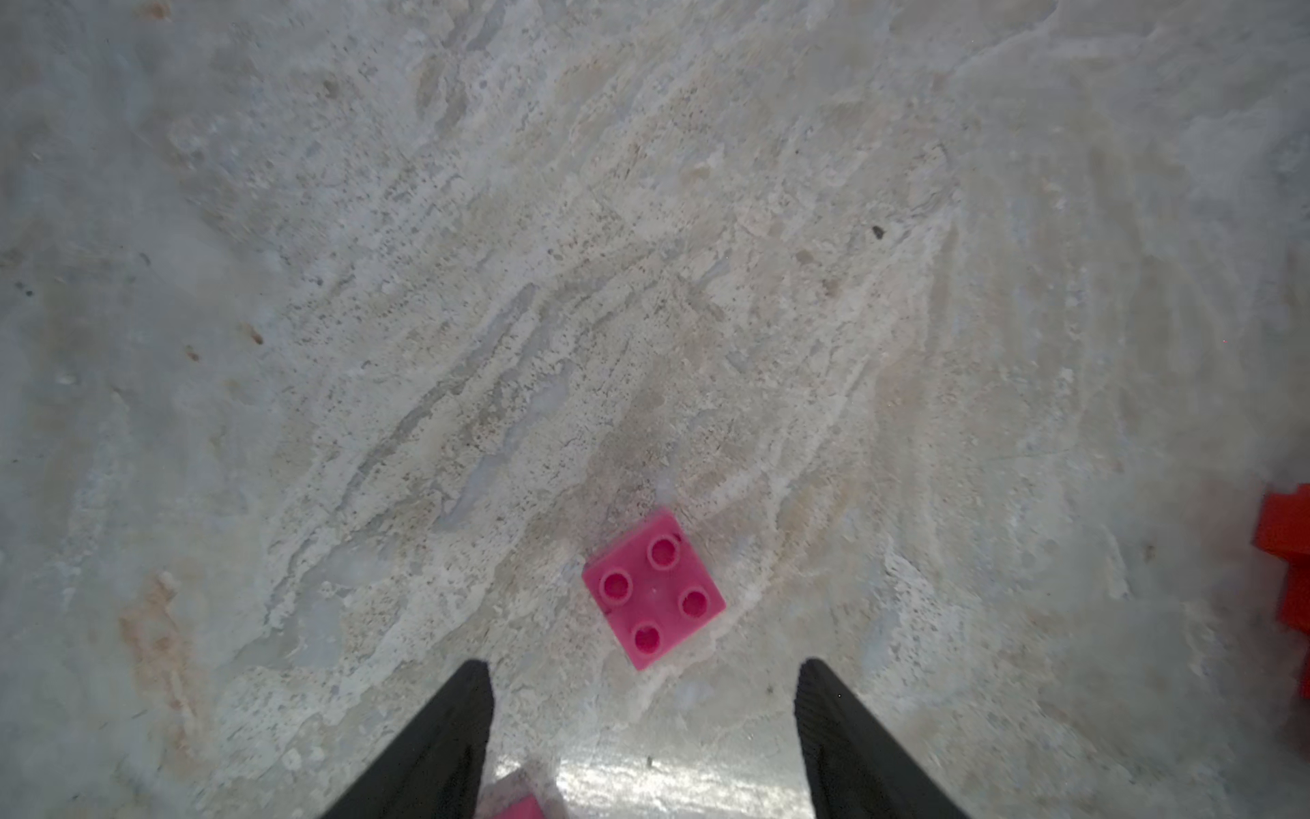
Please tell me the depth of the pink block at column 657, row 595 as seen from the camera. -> 0.133 m
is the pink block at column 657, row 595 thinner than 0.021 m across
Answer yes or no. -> No
